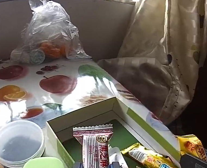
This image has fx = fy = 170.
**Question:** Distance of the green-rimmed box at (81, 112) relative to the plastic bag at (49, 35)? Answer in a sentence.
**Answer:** A string stretched from the plastic bag at (49, 35) to the green-rimmed box at (81, 112) would measure 27.6 cm.

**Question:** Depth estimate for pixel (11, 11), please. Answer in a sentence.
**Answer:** The estimated depth of pixel (11, 11) from the camera is 46.7 cm.

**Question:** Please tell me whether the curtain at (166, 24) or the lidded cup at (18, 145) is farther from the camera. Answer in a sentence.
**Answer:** Of the curtain at (166, 24) and the lidded cup at (18, 145), the camera is farther from the curtain.

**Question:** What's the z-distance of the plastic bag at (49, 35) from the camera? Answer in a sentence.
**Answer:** The distance from the camera to the plastic bag at (49, 35) is 44.5 cm.

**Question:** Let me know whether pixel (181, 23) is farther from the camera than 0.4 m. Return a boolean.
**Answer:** true

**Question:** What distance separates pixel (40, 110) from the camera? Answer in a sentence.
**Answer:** Pixel (40, 110) has a depth from the camera of 30.8 cm.

